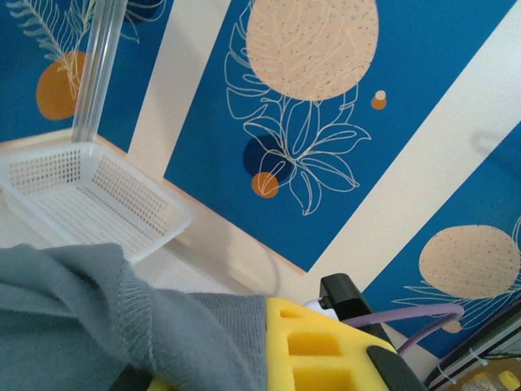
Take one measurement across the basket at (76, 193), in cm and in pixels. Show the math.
True size: about 34.8 cm
Edge pixels: (18, 153), (155, 249)
Size in pixels = sqrt((155 - 18)^2 + (249 - 153)^2) = 167 px
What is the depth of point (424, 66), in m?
0.53
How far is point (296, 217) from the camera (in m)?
0.70
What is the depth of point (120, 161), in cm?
78.7
